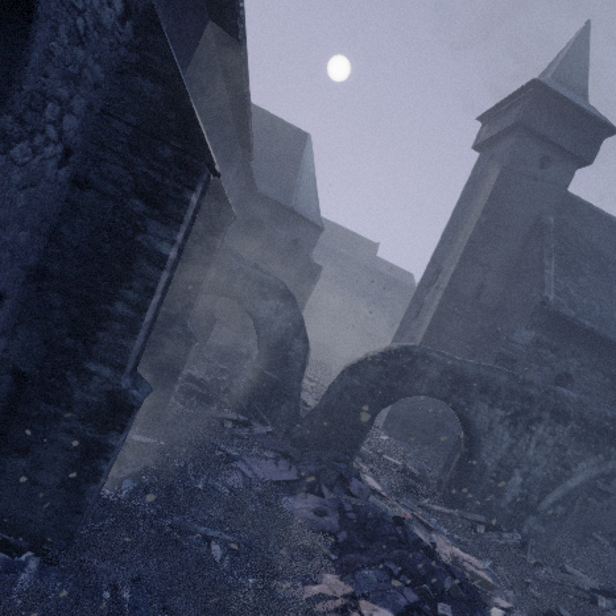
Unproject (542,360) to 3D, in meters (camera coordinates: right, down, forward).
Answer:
(8.71, 1.96, 15.14)

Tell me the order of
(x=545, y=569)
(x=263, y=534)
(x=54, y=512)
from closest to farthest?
1. (x=54, y=512)
2. (x=263, y=534)
3. (x=545, y=569)

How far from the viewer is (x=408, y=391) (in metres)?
10.9

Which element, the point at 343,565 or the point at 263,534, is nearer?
the point at 263,534

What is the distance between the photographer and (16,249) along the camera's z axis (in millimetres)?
4239

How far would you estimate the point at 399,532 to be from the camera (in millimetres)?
8058

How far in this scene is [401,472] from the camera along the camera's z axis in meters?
12.1

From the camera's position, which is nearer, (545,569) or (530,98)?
(545,569)

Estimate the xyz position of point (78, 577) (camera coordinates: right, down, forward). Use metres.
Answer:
(-2.54, 3.01, 4.79)

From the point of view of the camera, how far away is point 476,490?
11096mm

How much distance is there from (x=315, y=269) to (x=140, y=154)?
1927cm

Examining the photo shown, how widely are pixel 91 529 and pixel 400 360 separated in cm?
766

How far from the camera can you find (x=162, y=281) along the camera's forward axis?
502 centimetres

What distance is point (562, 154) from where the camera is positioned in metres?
17.2

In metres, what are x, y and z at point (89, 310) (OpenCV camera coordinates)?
(-2.42, 0.04, 4.83)

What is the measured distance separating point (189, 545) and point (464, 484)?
26.4 feet

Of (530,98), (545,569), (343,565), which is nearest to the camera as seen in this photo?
(343,565)

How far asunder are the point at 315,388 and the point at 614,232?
15.4m

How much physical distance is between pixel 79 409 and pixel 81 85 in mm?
3379

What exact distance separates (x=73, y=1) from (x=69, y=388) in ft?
12.2

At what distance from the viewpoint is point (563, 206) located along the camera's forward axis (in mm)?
18333

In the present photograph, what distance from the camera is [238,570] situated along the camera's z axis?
558 centimetres

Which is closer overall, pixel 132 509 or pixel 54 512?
pixel 54 512
